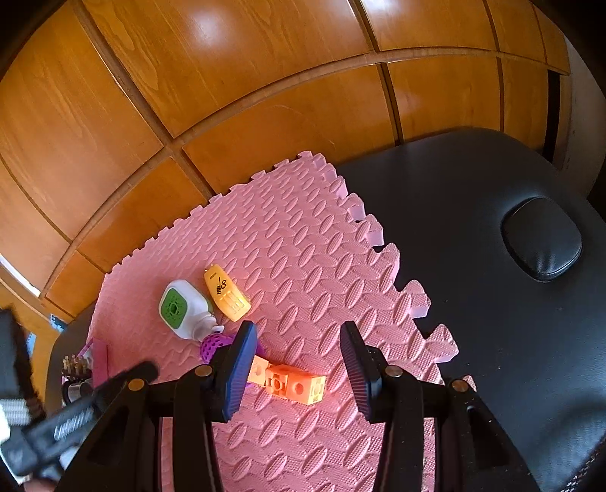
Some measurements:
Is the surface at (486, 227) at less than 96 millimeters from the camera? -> no
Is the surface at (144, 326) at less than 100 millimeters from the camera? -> no
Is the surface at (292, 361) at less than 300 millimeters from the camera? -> yes
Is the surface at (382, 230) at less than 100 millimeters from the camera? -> no
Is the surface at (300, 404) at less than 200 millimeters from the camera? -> yes
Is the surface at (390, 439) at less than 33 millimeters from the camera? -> no
